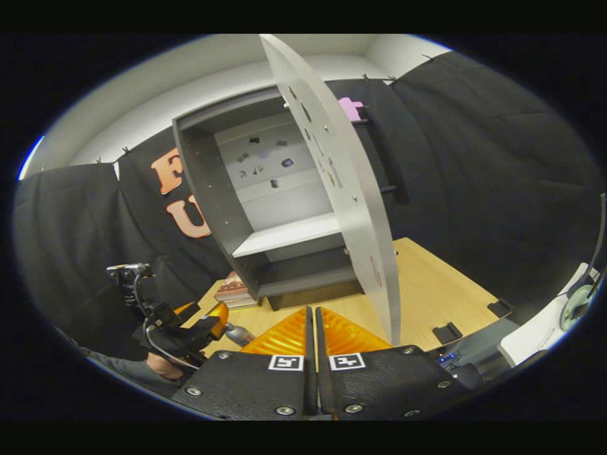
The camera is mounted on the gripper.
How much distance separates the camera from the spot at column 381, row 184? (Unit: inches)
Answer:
39.2 inches.
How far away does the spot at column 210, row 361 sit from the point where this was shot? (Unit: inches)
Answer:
2.4 inches.
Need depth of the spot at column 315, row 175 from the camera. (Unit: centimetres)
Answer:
96.1 centimetres.
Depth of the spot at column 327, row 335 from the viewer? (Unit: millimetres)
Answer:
100 millimetres.
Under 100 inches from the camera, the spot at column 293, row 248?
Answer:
Yes.
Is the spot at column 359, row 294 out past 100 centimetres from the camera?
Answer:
No.
